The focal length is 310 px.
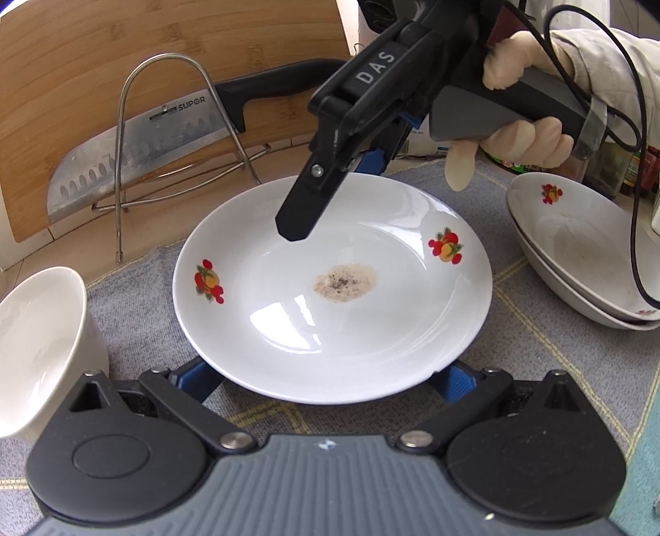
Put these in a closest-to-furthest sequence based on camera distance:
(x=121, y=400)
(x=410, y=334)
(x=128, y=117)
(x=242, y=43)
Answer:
1. (x=121, y=400)
2. (x=410, y=334)
3. (x=128, y=117)
4. (x=242, y=43)

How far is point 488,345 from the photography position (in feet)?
0.492

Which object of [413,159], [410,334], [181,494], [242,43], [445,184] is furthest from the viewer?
[413,159]

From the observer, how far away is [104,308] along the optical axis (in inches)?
6.99

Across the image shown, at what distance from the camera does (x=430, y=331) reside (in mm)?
146

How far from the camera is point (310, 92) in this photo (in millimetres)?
239

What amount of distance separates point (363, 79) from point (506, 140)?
0.314 feet

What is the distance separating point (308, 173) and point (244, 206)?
0.255 feet

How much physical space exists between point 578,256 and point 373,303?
0.652ft

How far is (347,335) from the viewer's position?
0.153 metres

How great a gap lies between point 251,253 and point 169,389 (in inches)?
4.71

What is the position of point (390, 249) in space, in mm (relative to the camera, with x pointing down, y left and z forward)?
(-17, -40, 193)

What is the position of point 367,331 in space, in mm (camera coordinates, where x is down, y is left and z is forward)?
(28, -20, 154)

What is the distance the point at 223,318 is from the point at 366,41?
381 millimetres

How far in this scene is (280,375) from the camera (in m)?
0.123

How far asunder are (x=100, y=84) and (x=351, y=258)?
0.246 meters

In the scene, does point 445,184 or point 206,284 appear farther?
point 445,184

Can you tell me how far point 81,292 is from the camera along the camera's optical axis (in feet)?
0.403

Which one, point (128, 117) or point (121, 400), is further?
point (128, 117)

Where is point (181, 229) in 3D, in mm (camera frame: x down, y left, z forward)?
(-40, 126, 242)

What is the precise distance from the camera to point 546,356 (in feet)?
0.465

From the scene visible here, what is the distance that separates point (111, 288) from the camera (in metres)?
0.193
